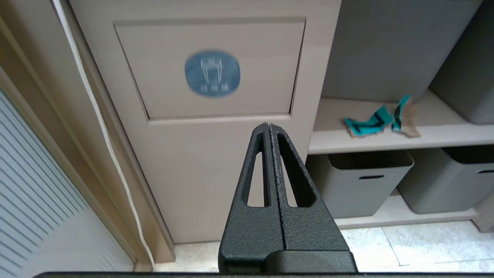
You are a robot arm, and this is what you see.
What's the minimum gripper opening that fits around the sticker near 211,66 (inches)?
around 4 in

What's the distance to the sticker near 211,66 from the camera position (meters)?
around 0.45 m

